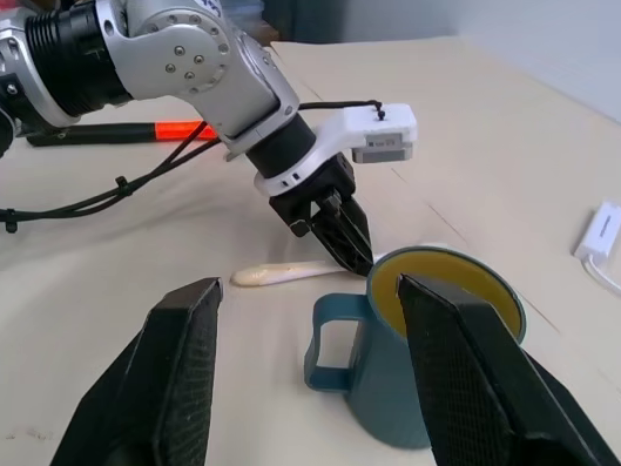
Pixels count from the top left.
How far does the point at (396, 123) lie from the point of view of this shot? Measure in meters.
0.309 m.

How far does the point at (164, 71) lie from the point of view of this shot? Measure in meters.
0.254 m.

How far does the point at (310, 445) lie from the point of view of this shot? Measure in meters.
0.264 m.

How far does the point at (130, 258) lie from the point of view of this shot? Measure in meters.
0.353 m.

